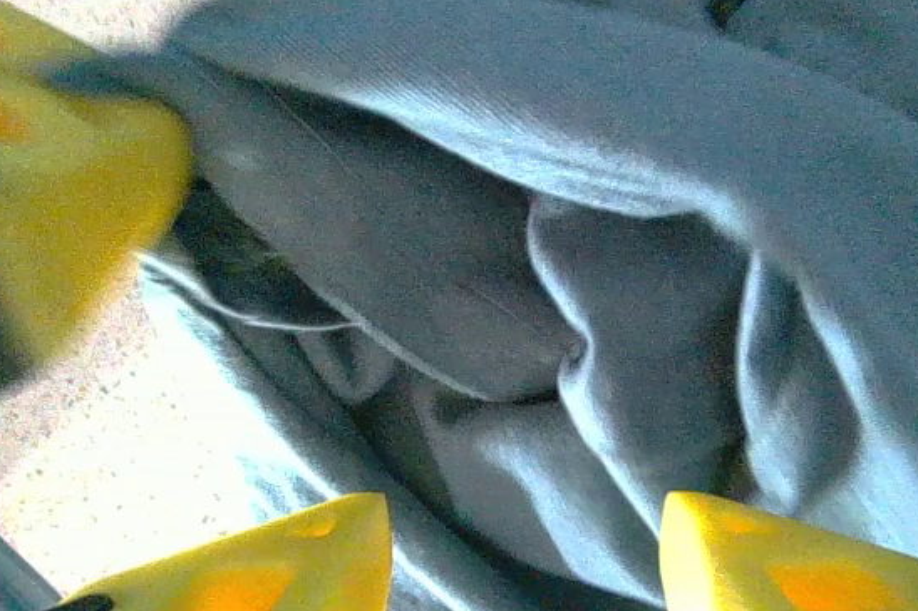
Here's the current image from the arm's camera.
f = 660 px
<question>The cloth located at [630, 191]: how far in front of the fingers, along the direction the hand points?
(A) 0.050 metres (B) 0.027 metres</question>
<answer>(B) 0.027 metres</answer>
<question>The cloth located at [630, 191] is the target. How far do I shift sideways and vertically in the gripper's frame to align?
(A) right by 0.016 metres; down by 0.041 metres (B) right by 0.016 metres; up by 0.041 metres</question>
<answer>(B) right by 0.016 metres; up by 0.041 metres</answer>
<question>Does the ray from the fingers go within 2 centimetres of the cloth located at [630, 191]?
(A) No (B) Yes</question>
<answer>(A) No</answer>
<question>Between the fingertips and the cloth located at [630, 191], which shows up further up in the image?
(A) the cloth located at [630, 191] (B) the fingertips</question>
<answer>(A) the cloth located at [630, 191]</answer>
